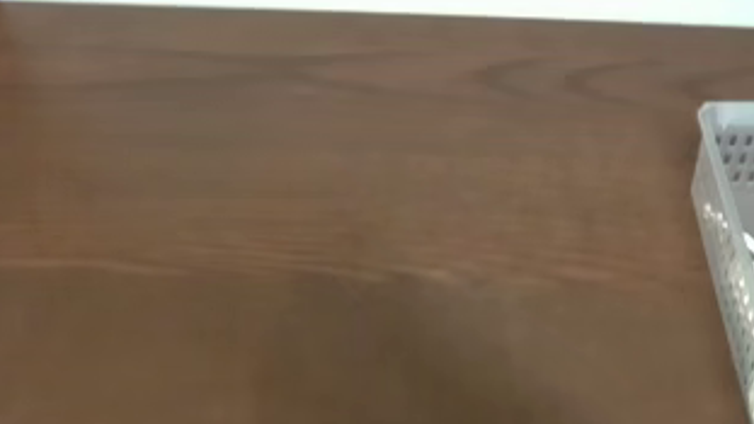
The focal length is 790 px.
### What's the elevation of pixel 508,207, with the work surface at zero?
0.000 m

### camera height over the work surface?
0.500 m

